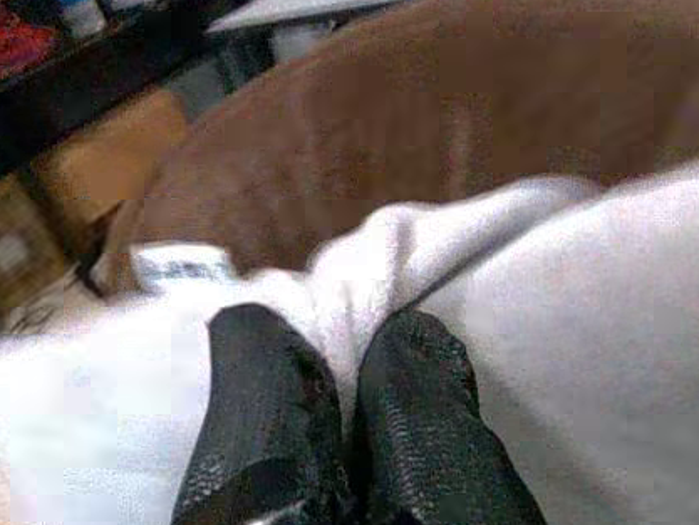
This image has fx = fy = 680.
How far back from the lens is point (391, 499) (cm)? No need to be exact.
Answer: about 6cm
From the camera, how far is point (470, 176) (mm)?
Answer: about 677mm
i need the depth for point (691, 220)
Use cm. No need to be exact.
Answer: about 8cm
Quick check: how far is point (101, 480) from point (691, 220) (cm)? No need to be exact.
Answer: about 9cm
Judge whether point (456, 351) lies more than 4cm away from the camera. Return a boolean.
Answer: true
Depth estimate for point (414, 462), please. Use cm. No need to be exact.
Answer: about 7cm
